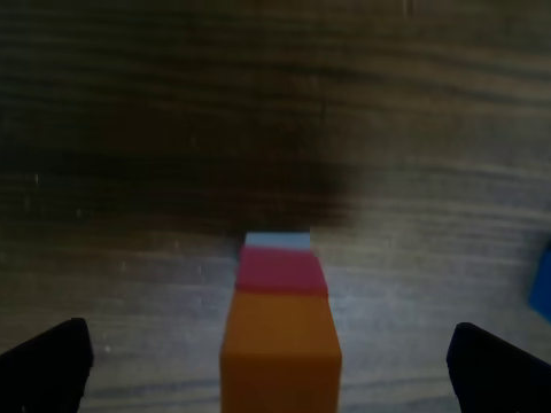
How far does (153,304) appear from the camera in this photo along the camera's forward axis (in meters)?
0.159

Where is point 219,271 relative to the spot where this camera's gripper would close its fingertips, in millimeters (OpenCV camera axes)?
(-21, -9, 60)

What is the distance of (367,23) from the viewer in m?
0.134

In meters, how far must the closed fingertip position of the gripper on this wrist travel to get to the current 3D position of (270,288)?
0.015

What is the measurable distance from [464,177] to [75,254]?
161mm

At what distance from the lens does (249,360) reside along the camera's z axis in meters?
0.077

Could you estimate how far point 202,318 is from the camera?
0.161 m

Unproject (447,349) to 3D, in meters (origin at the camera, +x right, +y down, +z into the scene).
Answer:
(0.077, 0.064, 0.169)

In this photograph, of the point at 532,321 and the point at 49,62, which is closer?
the point at 49,62

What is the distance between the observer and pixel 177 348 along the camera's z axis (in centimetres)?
16.5

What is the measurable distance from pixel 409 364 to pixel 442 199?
0.255 feet

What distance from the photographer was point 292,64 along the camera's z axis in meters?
0.136

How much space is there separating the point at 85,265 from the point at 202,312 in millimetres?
53

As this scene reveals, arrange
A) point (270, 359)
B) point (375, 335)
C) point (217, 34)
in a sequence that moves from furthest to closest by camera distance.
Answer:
point (375, 335)
point (217, 34)
point (270, 359)

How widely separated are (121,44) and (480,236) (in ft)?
0.521

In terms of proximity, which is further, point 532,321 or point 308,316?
point 532,321

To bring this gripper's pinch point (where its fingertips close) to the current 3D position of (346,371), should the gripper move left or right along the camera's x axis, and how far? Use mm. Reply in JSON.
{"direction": "right", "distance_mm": 35}

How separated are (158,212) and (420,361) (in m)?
0.134

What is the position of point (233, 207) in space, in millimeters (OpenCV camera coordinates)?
(-17, 0, 149)

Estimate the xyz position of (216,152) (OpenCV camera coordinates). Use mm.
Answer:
(-23, -21, 143)

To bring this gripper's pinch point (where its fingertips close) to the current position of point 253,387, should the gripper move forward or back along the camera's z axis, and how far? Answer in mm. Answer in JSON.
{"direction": "back", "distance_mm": 18}

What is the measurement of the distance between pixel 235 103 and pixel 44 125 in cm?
7.4

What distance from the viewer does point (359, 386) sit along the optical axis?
0.567 ft

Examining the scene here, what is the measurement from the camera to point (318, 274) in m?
0.110

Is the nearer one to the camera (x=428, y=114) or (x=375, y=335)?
(x=428, y=114)

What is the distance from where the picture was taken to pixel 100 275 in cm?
15.4

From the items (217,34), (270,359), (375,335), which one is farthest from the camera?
(375,335)
